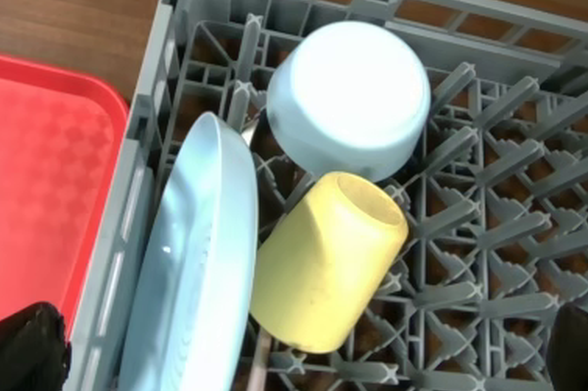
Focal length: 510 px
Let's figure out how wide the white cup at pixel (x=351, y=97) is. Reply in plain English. The physical width of the white cup at pixel (x=351, y=97) comes out to 4.4 inches.
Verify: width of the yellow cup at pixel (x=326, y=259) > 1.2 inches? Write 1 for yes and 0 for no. 1
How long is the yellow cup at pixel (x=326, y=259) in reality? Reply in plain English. The longest visible dimension of the yellow cup at pixel (x=326, y=259) is 3.8 inches.
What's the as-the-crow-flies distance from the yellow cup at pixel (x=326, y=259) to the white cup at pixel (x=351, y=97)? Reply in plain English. The distance from the yellow cup at pixel (x=326, y=259) to the white cup at pixel (x=351, y=97) is 4.5 inches.
